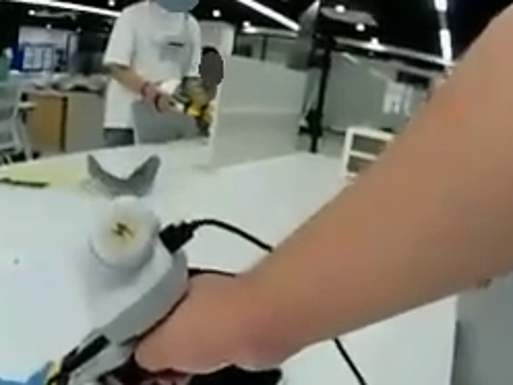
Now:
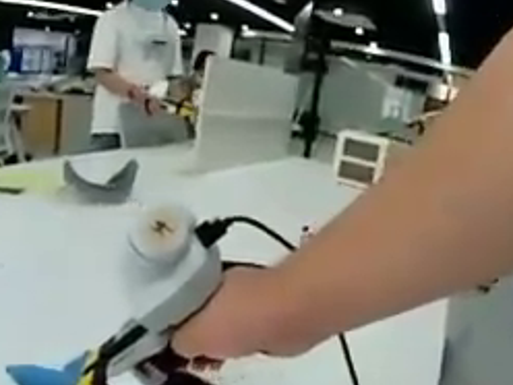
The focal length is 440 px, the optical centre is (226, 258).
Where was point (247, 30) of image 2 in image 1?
[248, 26]
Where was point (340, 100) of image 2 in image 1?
[343, 96]
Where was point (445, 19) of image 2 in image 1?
[447, 16]
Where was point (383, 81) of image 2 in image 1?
[385, 77]
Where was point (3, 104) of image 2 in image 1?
[10, 102]
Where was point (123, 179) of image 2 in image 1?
[143, 173]
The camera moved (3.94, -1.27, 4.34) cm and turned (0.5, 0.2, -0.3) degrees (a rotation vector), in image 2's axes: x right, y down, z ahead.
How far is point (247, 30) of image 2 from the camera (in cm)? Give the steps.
In image 1: (248, 26)
Lens distortion: too large to triangulate
Depth ≈ 534.8 cm
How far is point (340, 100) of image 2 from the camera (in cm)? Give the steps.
In image 1: (343, 96)
Lens distortion: too large to triangulate
Depth ≈ 543.9 cm
